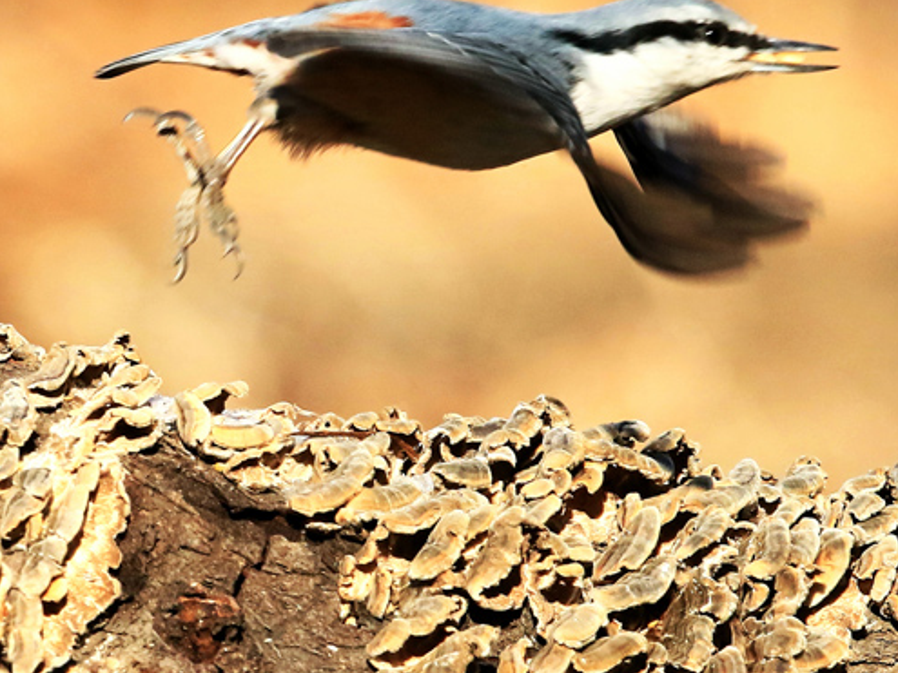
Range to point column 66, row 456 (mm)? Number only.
315
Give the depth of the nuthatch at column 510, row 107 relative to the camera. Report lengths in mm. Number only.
352
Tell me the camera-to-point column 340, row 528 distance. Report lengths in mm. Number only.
328
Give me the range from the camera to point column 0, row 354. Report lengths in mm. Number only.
347
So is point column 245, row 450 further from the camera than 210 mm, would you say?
yes
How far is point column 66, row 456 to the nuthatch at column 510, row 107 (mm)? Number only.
97
